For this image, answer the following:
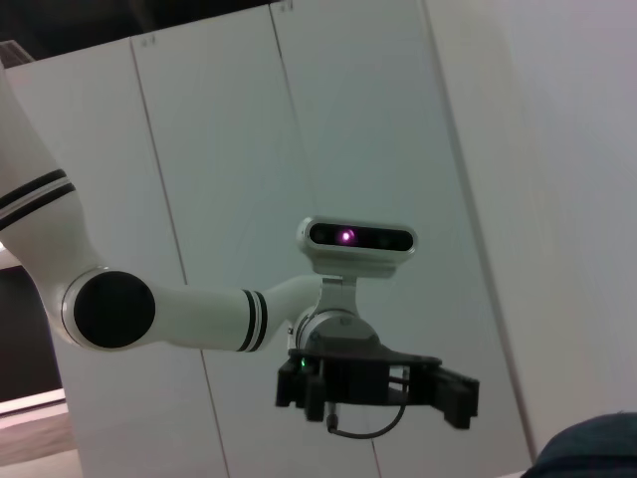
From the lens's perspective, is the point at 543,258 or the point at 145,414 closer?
the point at 543,258

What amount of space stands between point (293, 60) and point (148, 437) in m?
1.043

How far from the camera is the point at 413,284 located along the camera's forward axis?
1.497m

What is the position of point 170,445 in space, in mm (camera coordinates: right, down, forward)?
(-396, 524, 1558)

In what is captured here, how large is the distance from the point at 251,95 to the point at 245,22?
192 millimetres

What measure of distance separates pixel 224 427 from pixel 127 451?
0.863 ft

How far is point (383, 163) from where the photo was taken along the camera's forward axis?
59.98 inches

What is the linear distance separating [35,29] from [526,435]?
4.604 meters

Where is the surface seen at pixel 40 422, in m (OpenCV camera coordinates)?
(-2.387, 1.521, 5.103)

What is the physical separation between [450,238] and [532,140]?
46.1cm

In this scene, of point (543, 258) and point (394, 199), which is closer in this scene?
point (543, 258)

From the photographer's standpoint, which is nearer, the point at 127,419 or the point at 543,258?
the point at 543,258

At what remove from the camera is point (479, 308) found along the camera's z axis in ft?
4.836

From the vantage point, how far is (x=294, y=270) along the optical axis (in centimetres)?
153.8

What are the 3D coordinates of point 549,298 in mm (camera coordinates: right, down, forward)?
(426, 108, 1149)

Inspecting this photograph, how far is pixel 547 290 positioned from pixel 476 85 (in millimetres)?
460

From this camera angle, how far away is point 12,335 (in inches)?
197.11

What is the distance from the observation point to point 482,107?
4.202 ft

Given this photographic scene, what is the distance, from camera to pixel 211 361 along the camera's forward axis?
155.2 cm

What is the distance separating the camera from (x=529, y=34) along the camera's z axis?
3.262 ft

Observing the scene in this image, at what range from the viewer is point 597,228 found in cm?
91.7
